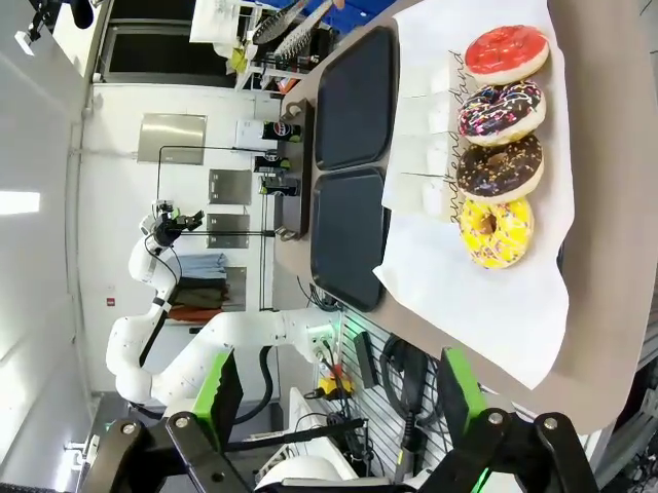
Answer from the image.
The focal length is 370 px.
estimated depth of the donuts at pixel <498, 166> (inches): 12.5
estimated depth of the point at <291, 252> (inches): 44.8
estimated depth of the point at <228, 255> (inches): 178.6
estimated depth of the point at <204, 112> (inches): 166.9
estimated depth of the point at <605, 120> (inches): 10.1
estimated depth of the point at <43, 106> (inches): 103.4
